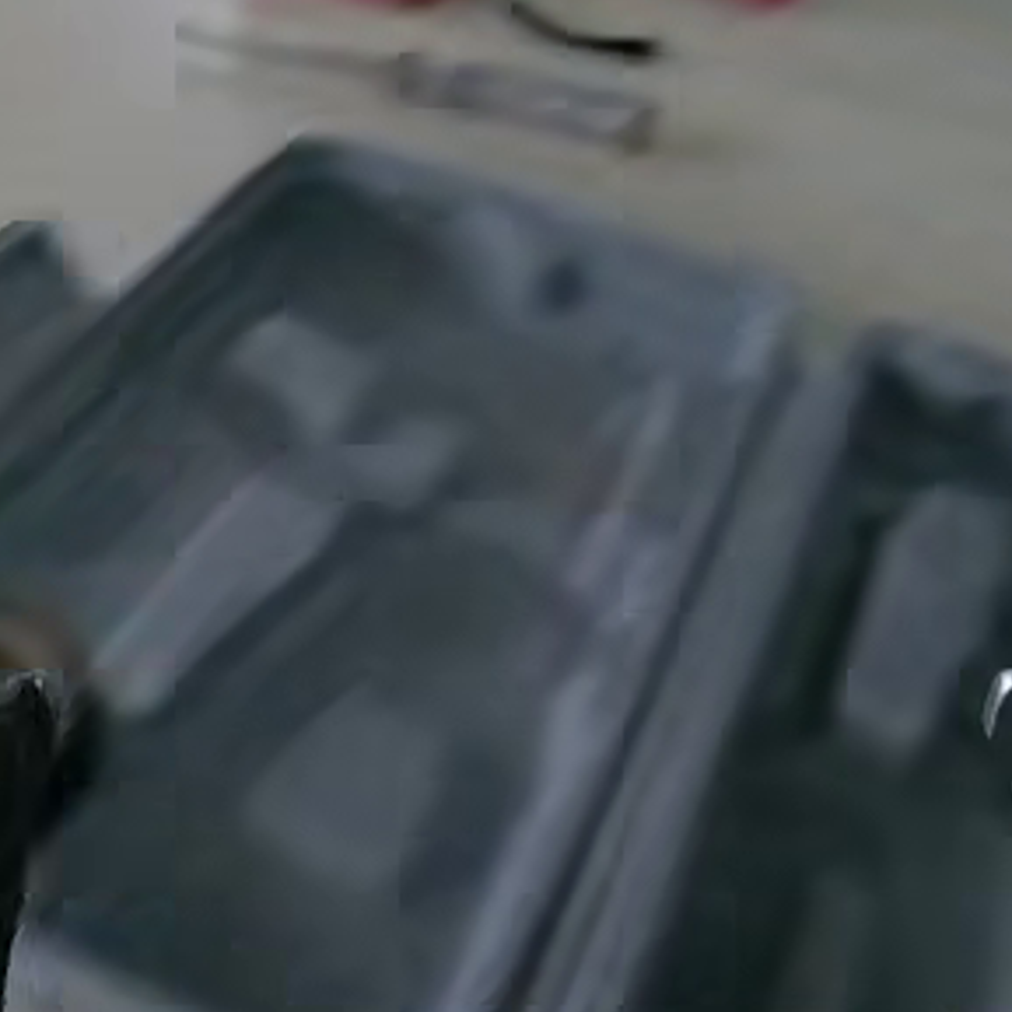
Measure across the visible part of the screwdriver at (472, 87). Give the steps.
Real span ≈ 13.1 cm
Endpoints: (181, 25), (657, 127)
Span in pixels = √((657 - 181)² + (127 - 25)²) = 487 px
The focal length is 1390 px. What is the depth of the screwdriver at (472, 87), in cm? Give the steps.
Distance from the camera = focal length · real span / span in pixels = 1390 · 13.1 / 487 = 37.4 cm
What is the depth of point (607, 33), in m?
0.403
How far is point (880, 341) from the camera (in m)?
0.276
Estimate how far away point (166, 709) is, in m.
0.209
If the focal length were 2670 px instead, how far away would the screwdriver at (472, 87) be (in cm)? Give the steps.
Distance from the camera = focal length · real span / span in pixels = 2670 · 13.1 / 487 = 71.8 cm
